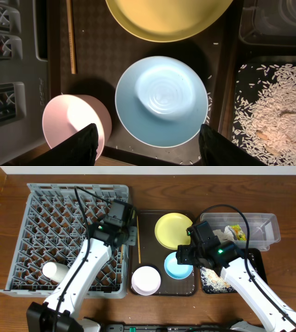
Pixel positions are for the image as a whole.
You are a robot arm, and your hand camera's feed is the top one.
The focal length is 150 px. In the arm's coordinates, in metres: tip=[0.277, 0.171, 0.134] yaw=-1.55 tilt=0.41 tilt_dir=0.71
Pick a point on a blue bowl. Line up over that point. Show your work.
Blue bowl: at (162, 99)
Going straight down, the gripper lands at: (171, 95)
Offset right in the image ≈ -0.015 m
Offset up in the image ≈ -0.007 m
Image right, in the arm's axes = (cos(yaw), sin(yaw)) = (cos(-1.55), sin(-1.55)) = (0.021, -1.000)
Image up, in the arm's axes = (-sin(yaw), cos(yaw)) = (1.000, 0.021)
Move = offset right × image right + offset up × image up = -0.015 × (0.021, -1.000) + (-0.007) × (1.000, 0.021) = (-0.007, 0.015) m
Target = tip + move = (0.277, 0.171) + (-0.007, 0.015) = (0.270, 0.186) m
Length of the move = √((-0.007)² + 0.015²) = 0.017 m
Lined up already (within 0.02 m)? 0.017 < 0.02, so yes
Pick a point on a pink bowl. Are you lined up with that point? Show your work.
Pink bowl: at (69, 120)
Going straight down, the gripper lands at: (171, 95)
Offset right in the image ≈ -0.195 m
Offset up in the image ≈ -0.064 m
Image right, in the arm's axes = (cos(yaw), sin(yaw)) = (cos(-1.55), sin(-1.55)) = (0.021, -1.000)
Image up, in the arm's axes = (-sin(yaw), cos(yaw)) = (1.000, 0.021)
Move = offset right × image right + offset up × image up = -0.195 × (0.021, -1.000) + (-0.064) × (1.000, 0.021) = (-0.068, 0.194) m
Target = tip + move = (0.277, 0.171) + (-0.068, 0.194) = (0.209, 0.365) m
Length of the move = √((-0.068)² + 0.194²) = 0.206 m
Lined up (within 0.02 m)? 0.206 ≥ 0.02, so no
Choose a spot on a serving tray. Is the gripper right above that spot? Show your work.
Serving tray: at (102, 55)
Going straight down, the gripper lands at: (171, 95)
Offset right in the image ≈ -0.119 m
Offset up in the image ≈ 0.061 m
Image right, in the arm's axes = (cos(yaw), sin(yaw)) = (cos(-1.55), sin(-1.55)) = (0.021, -1.000)
Image up, in the arm's axes = (-sin(yaw), cos(yaw)) = (1.000, 0.021)
Move = offset right × image right + offset up × image up = -0.119 × (0.021, -1.000) + 0.061 × (1.000, 0.021) = (0.059, 0.120) m
Target = tip + move = (0.277, 0.171) + (0.059, 0.120) = (0.336, 0.291) m
Length of the move = √(0.059² + 0.120²) = 0.134 m
Lined up (within 0.02 m)? 0.134 ≥ 0.02, so no
